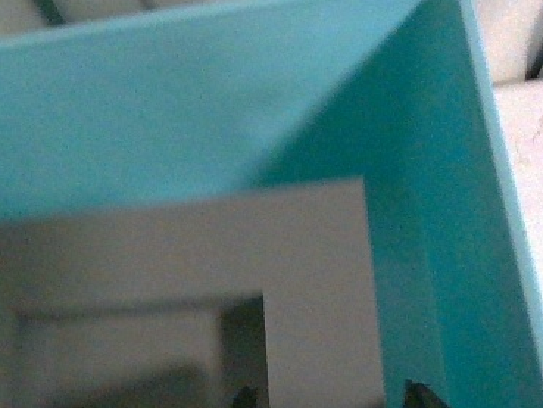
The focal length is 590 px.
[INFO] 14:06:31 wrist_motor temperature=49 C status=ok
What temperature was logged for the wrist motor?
49 C
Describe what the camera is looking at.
The camera looks down into a teal container with straight walls. Inside it is a grey object with a squared-off recess, partly in shadow. Dark tips show at the bottom edge, and a pale surface is visible outside the container.
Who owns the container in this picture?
The photo can't tell me that.
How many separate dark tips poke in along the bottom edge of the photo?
There are two dark tips.
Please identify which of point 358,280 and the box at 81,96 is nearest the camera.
point 358,280
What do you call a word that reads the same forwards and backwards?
It is called a palindrome.
